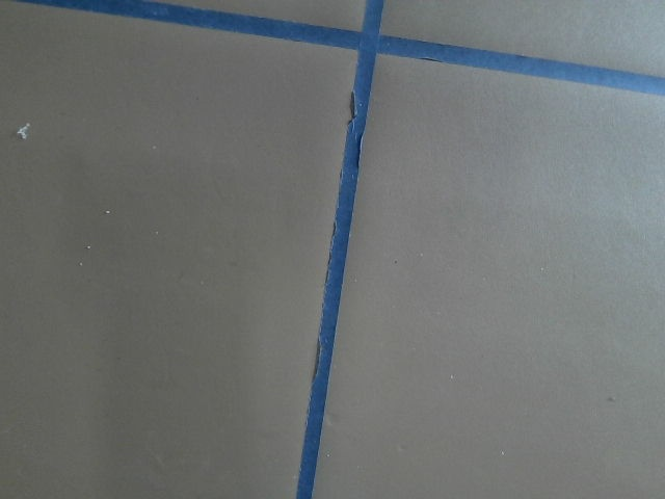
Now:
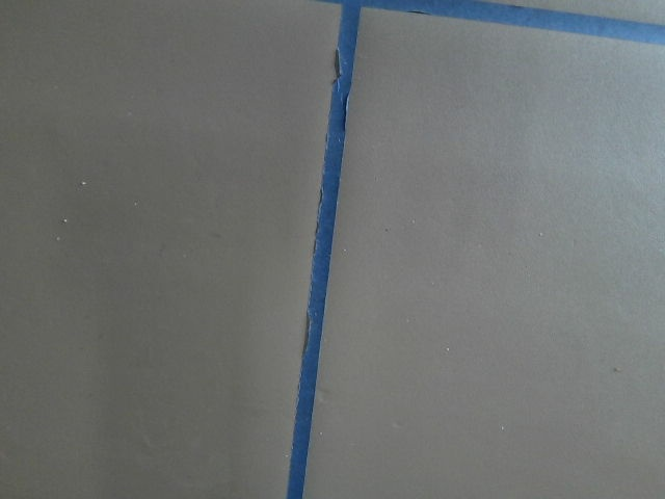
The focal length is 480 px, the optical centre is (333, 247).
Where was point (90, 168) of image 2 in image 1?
[115, 198]
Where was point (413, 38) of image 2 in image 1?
[424, 84]
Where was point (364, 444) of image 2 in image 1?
[369, 467]
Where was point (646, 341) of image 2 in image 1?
[640, 372]
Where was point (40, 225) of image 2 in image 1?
[64, 250]
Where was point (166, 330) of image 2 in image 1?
[182, 353]
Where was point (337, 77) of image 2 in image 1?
[352, 118]
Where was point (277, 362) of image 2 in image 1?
[288, 386]
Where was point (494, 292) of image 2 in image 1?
[496, 323]
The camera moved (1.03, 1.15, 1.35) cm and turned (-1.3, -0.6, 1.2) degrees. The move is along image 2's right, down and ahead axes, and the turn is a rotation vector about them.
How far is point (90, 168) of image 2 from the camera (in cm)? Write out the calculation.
In image 1: (115, 198)
Lens distortion: small
Corrected for the turn = (115, 198) rotated by (1.3, 0.6, -1.2) degrees = (119, 192)
Disparity in x = 119 − 90 = 29 px
Pixels from centre = 119 − 333 = -214 px
Depth = (focal length × move right − pixels from centre × move ahead) ÷ disparity = (480 × 1.03 − (-214) × 1.35) ÷ 29 = (494.4 − (-288.9)) ÷ 29 = 783.3 ÷ 29 = 27.0 cm
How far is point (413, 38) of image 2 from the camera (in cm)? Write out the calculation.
In image 1: (424, 84)
Lens distortion: small
Corrected for the turn = (424, 84) rotated by (1.3, 0.6, -1.2) degrees = (426, 69)
Disparity in y = 69 − 38 = 31 px
Pixels from centre = 69 − 247 = -178 px
Depth = (focal length × move down − pixels from centre × move ahead) ÷ disparity = (480 × 1.15 − (-178) × 1.35) ÷ 31 = (552 − (-240.3)) ÷ 31 = 792.3 ÷ 31 = 25.6 cm
